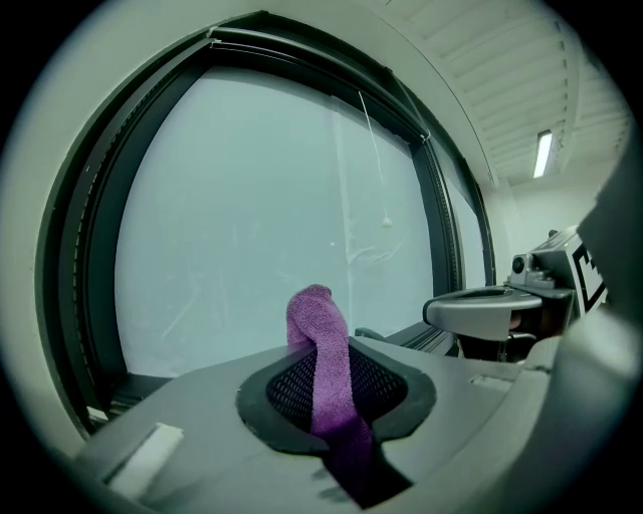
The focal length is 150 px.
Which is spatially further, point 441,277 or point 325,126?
point 441,277

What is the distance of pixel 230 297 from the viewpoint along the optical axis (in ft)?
0.638

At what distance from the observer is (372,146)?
0.378 metres

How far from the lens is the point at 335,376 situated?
3.63 inches

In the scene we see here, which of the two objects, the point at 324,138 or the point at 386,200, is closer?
the point at 324,138

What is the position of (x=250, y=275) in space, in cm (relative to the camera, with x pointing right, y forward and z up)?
(-10.7, 21.1, -2.6)

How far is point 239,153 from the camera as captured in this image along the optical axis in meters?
0.206

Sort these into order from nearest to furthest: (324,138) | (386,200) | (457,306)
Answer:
(457,306), (324,138), (386,200)

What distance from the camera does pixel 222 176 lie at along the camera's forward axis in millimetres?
194

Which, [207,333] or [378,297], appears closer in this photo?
[207,333]

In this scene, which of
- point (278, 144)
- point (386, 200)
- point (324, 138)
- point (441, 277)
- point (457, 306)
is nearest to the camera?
point (457, 306)

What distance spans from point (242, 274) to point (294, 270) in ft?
0.267

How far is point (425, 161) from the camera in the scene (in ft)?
1.569

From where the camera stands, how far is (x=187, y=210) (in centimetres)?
16.9

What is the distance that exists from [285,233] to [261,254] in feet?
0.171

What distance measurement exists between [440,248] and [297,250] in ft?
1.635

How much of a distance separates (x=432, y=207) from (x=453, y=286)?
294 millimetres

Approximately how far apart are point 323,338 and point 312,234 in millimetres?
198

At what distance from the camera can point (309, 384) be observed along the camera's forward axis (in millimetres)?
84

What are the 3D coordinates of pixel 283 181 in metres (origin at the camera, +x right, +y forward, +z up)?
(-0.068, 0.243, 0.134)

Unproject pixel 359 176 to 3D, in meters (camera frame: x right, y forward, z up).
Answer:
(0.087, 0.334, 0.198)

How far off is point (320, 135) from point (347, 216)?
0.660ft

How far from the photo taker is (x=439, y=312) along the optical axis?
12.7 cm
